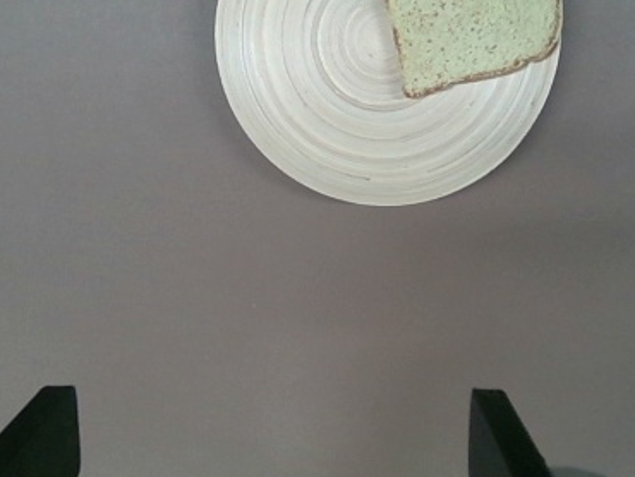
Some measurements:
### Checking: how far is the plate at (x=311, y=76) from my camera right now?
~60.2 cm

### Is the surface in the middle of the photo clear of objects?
Yes, the middle of the surface is clear.

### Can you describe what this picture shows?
A camera looks down on a plain greyish surface with a pale round plate holding a slice of bread near the top, and two dark gripper fingers at the bottom edge.

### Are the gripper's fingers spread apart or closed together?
Spread apart

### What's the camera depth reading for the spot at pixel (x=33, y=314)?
~70.8 cm

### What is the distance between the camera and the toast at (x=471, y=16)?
~55.8 cm

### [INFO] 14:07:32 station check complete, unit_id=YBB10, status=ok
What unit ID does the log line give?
The unit ID is YBB10.

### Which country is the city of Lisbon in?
Portugal

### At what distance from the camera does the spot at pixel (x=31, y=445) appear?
~13.0 cm

